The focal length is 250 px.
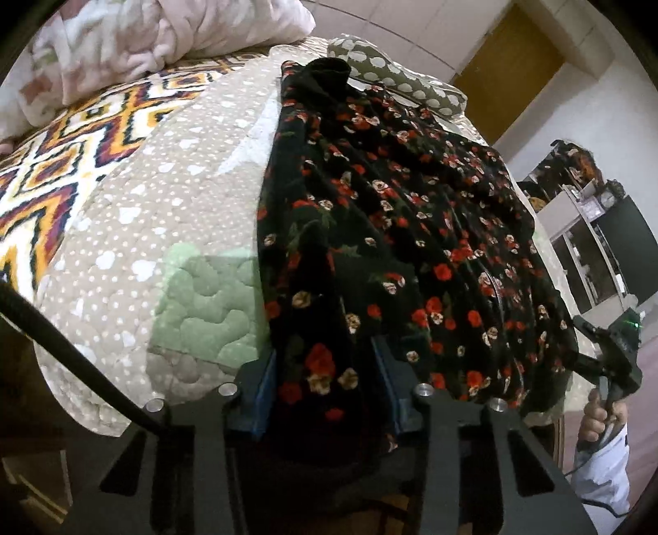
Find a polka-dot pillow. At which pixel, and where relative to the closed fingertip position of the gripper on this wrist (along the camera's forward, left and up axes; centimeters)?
(390, 77), offset (35.4, -16.2, 53.9)

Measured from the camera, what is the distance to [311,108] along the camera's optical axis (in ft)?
0.744

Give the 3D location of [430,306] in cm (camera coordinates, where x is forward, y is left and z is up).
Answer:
(17.5, -7.7, -2.2)

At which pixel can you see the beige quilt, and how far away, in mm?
(144,231), 124 mm

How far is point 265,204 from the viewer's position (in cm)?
15.6

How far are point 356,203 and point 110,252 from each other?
0.602ft

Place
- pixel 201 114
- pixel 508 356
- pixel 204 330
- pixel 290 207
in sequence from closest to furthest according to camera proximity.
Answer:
pixel 204 330 → pixel 290 207 → pixel 508 356 → pixel 201 114

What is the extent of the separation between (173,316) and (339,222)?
4.85 inches

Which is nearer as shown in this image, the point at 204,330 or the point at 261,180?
the point at 204,330

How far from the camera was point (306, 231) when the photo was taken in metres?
0.129

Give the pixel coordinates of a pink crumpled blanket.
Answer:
[164,37]

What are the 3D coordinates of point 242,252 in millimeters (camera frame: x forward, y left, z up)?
(144, 50, 14)

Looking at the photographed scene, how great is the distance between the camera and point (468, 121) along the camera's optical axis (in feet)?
3.127

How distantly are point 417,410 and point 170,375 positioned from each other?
11.1cm

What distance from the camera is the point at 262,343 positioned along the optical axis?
12.4 centimetres

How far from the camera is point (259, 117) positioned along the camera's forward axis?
0.238 m

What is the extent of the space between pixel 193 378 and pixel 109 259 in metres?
0.084

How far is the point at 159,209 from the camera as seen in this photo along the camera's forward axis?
13.6 centimetres

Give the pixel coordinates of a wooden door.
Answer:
(505,74)

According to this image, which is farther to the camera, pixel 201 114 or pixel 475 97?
pixel 475 97

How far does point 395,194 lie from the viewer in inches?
8.43
